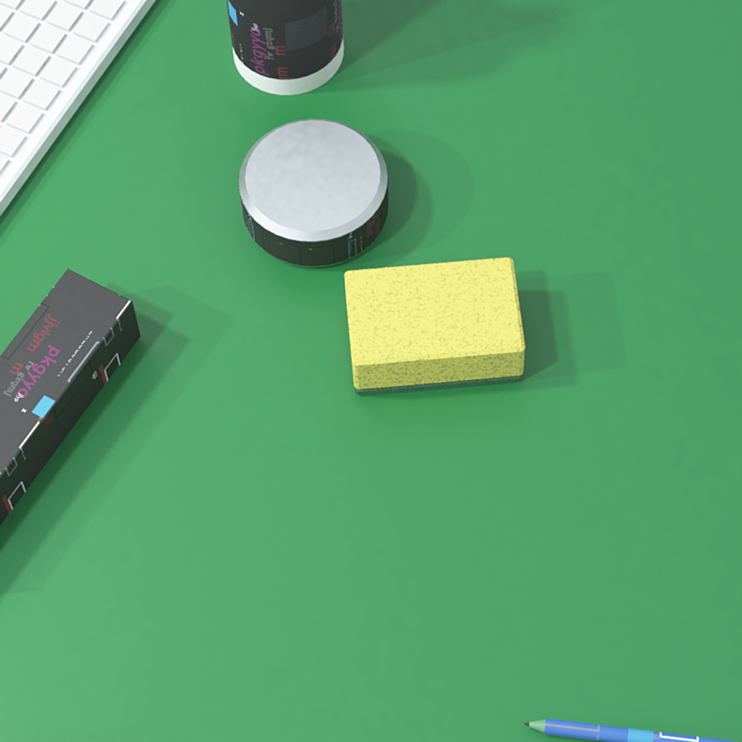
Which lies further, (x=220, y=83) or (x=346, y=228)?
(x=220, y=83)

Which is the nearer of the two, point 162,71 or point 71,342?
point 71,342

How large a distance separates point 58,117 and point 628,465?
398 millimetres

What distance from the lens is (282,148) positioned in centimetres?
123.0

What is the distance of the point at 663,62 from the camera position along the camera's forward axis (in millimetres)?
1297

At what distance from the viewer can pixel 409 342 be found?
1.16m

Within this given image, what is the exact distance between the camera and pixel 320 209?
120.8 centimetres

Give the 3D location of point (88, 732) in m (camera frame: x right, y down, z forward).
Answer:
(-0.144, 0.184, 1.094)

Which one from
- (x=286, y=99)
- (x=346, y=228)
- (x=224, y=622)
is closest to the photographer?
(x=224, y=622)

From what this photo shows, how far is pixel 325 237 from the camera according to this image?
1.20 meters

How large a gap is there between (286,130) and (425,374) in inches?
6.80

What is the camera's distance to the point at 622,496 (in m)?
1.15

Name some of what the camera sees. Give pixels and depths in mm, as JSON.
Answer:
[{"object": "sponge", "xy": [434, 326], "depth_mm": 1167}]

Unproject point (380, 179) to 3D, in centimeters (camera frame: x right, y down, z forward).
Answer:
(0.5, -10.8, 121.8)

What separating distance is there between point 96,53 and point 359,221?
21.2 cm

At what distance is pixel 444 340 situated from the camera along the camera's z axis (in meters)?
1.16

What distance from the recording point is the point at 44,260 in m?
1.24

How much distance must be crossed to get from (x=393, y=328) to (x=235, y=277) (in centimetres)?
11.4
